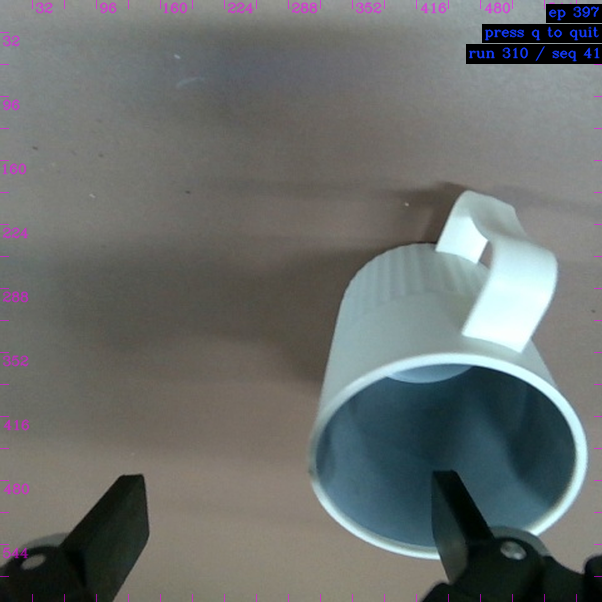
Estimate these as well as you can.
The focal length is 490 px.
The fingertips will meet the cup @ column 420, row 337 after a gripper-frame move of 3.9 cm to the right, 5.2 cm up and 1.9 cm back.
